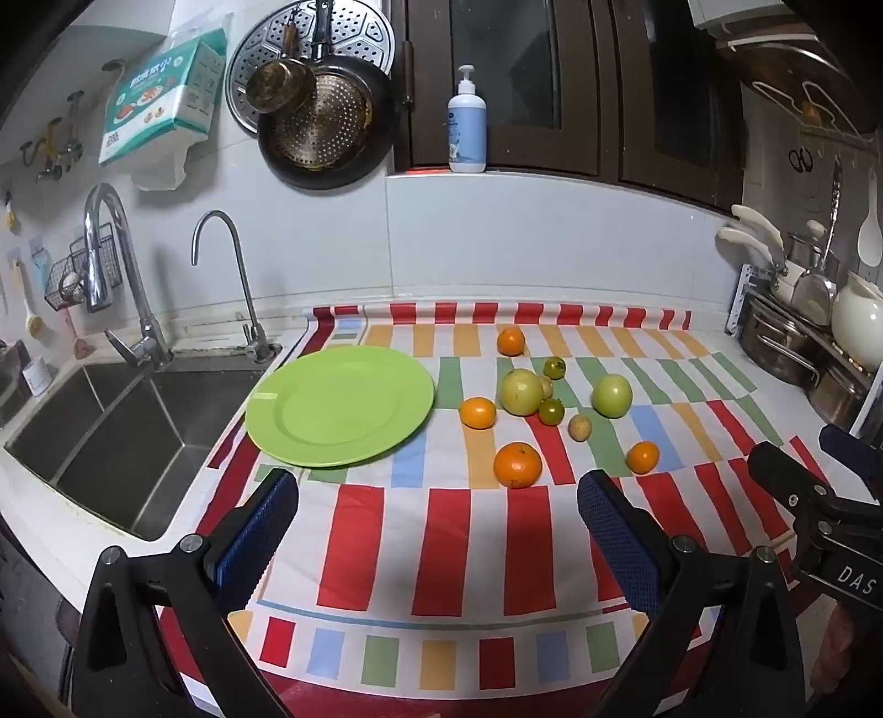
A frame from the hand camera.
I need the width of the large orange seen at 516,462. about 1.6 inches
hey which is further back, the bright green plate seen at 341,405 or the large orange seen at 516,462 the bright green plate
